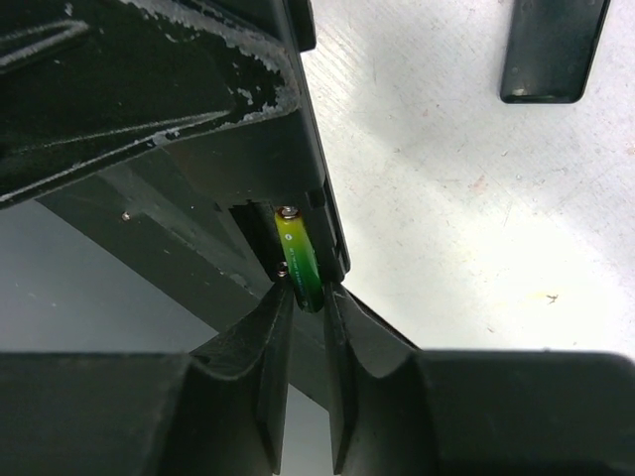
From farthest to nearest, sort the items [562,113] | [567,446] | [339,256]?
[562,113], [339,256], [567,446]

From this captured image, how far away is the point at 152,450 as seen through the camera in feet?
0.10

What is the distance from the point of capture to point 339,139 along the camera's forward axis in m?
0.24

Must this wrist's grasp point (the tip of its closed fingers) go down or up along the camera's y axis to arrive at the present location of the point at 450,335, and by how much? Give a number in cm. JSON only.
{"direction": "down", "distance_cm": 5.9}

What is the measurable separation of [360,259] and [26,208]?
30.2cm

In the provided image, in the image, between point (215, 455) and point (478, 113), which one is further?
point (478, 113)

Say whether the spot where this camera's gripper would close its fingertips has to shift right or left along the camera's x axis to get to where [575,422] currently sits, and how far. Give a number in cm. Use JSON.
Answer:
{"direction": "right", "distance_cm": 2.3}

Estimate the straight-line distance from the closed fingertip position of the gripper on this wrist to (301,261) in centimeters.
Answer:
2.5

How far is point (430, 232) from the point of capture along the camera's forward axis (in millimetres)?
261

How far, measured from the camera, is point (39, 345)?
46.3cm

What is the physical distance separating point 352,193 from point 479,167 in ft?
0.26

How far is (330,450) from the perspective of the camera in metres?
0.44

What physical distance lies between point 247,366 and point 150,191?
10.61 inches

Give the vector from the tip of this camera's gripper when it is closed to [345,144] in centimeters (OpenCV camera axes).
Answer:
(2.2, -7.6, 9.2)

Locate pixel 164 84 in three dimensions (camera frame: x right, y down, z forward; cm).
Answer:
(-2.8, -2.8, 7.1)

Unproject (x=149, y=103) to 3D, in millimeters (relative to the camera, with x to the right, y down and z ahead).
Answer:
(-32, -25, 74)

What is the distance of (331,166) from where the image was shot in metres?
0.25

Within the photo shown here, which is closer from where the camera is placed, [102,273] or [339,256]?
[339,256]

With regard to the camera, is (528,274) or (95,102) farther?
(528,274)

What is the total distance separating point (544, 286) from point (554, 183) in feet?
0.25

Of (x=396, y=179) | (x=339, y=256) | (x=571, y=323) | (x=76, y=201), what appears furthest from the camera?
(x=76, y=201)

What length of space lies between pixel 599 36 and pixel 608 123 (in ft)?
0.15

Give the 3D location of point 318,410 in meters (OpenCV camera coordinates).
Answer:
(0.004, 0.181, 0.406)

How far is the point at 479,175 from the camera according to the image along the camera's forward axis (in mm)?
231

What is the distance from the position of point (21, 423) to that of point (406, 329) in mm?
307

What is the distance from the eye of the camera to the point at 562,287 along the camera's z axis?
258 millimetres

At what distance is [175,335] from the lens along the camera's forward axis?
39.6 centimetres
